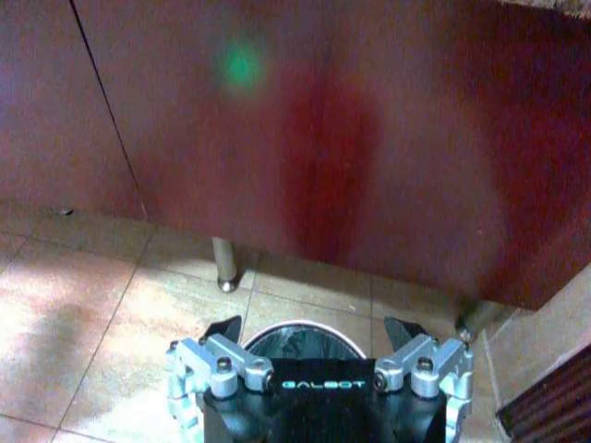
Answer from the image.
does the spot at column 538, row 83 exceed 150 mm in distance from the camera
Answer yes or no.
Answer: yes
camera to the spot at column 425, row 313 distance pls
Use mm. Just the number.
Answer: 726
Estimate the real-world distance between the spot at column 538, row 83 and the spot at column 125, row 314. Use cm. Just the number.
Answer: 80.1
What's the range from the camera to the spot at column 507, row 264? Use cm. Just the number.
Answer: 49.2
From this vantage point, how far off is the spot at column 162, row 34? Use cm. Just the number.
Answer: 35.5
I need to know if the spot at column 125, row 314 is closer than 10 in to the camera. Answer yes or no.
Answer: no
